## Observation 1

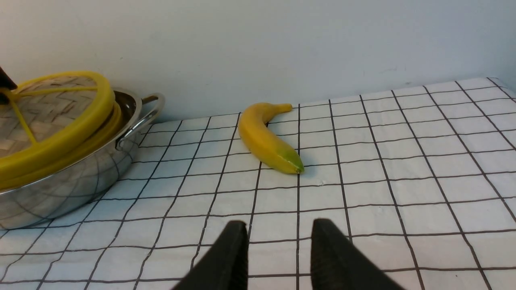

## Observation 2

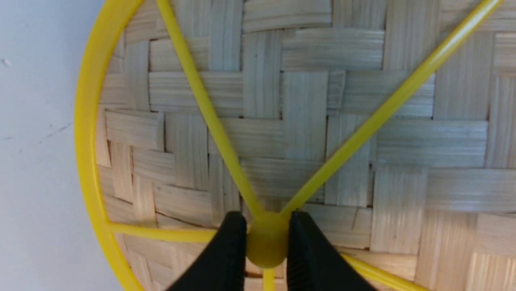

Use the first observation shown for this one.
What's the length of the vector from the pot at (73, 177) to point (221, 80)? Approximately 24.9 cm
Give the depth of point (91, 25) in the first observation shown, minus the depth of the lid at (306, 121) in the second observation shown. 39.0 cm
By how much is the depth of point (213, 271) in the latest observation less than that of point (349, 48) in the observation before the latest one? 43.3 cm
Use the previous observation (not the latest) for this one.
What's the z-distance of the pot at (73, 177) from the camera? Approximately 39.2 cm
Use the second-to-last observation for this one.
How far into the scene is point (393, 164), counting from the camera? Approximately 40.2 cm
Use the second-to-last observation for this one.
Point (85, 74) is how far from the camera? Approximately 48.1 cm
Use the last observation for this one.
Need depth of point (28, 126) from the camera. Approximately 14.2 cm
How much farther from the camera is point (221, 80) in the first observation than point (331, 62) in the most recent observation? 44.5 cm
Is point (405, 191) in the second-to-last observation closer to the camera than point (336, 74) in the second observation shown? Nope
